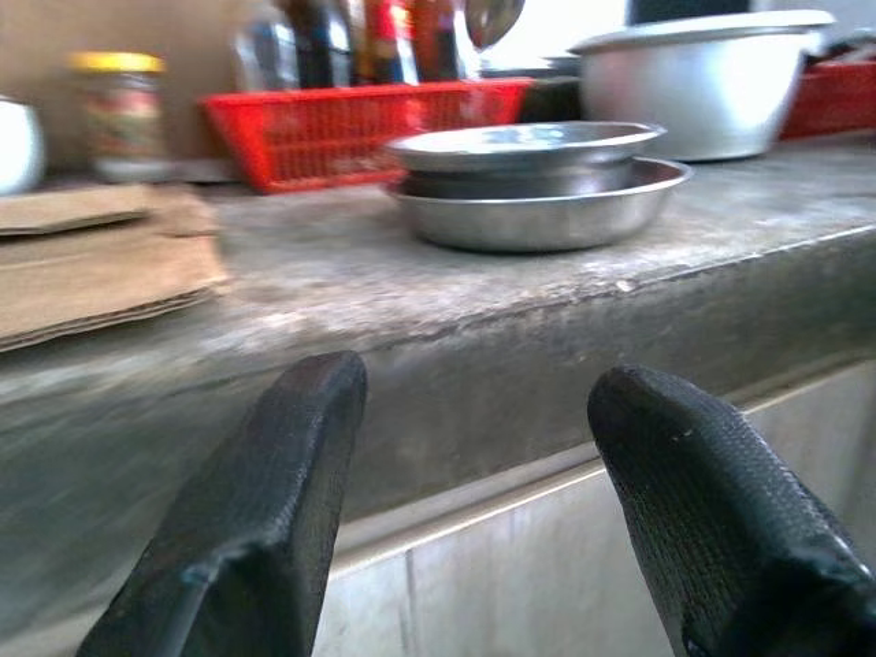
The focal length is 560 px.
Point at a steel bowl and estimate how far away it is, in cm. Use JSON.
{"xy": [589, 219], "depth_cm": 25.2}
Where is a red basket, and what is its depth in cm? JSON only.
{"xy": [318, 137], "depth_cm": 48.2}
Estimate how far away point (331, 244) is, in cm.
31.9
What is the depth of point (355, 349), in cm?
19.1
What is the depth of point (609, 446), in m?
0.096
